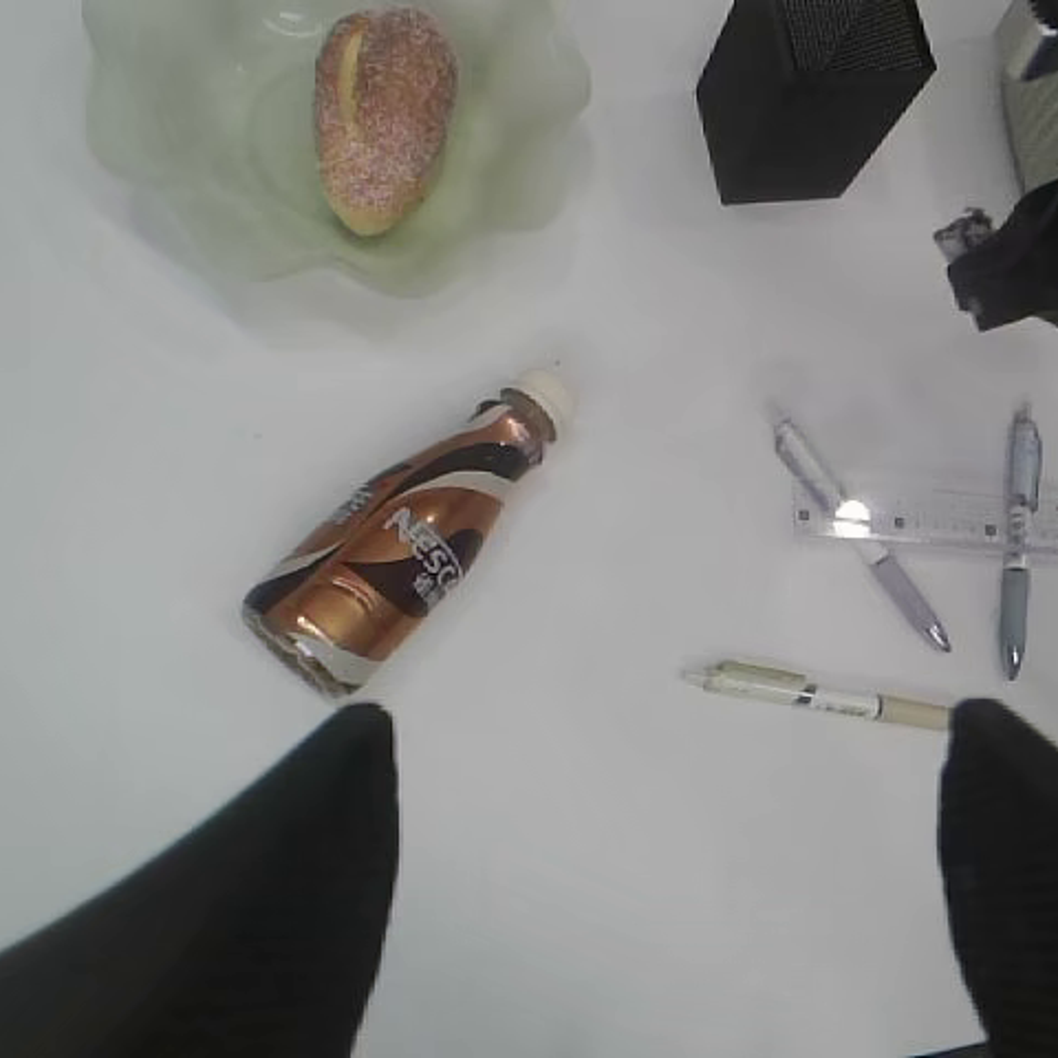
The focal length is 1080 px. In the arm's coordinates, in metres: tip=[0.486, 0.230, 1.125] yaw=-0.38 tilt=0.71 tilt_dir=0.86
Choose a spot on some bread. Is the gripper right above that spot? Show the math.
Bread: at (389, 67)
Going straight down, the gripper lands at: (432, 809)
Error right in the image ≈ -0.043 m
Error up in the image ≈ 0.312 m
Image right, in the arm's axes = (cos(yaw), sin(yaw)) = (cos(-0.38), sin(-0.38)) = (0.929, -0.371)
Image up, in the arm's axes = (-sin(yaw), cos(yaw)) = (0.371, 0.929)
Move = error right × image right + error up × image up = -0.043 × (0.929, -0.371) + 0.312 × (0.371, 0.929) = (0.076, 0.306) m
Goal = tip + move = (0.486, 0.230) + (0.076, 0.306) = (0.562, 0.536) m
Length of the move = √(0.076² + 0.306²) = 0.315 m
Lined up (within 0.02 m)? 0.315 ≥ 0.02, so no
